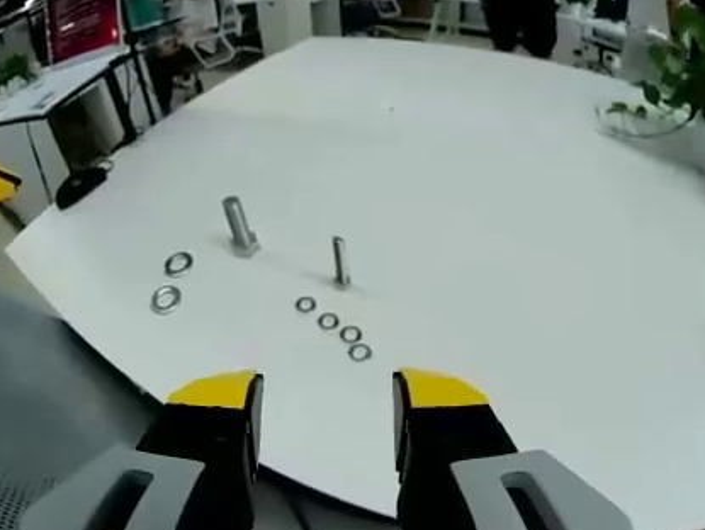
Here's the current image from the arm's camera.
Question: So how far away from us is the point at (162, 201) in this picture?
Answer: The camera is 18.1 inches from the point at (162, 201).

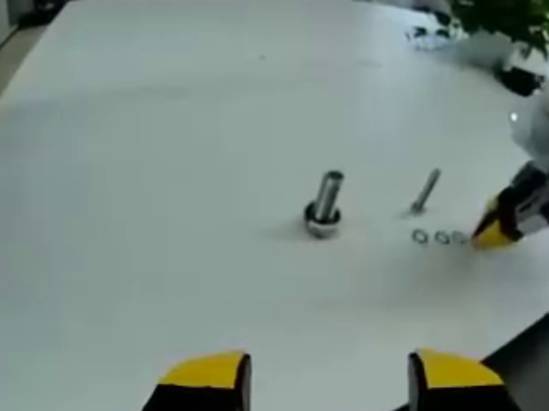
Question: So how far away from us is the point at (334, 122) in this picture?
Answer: The camera is 19.5 inches from the point at (334, 122).

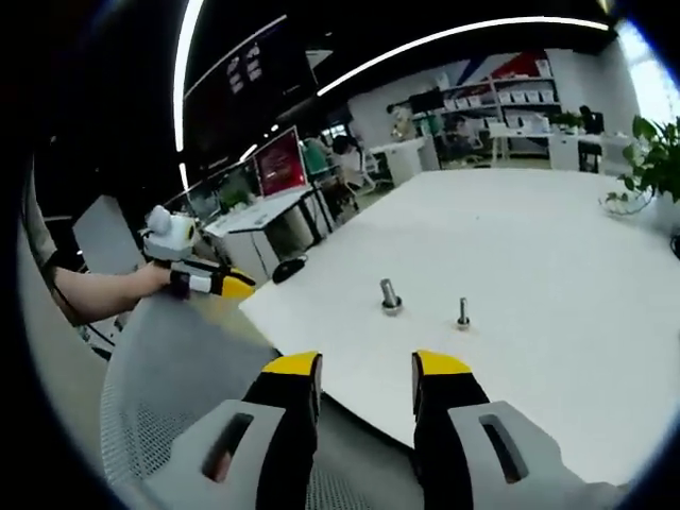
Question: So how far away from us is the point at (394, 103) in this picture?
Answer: The camera is 182.2 inches from the point at (394, 103).

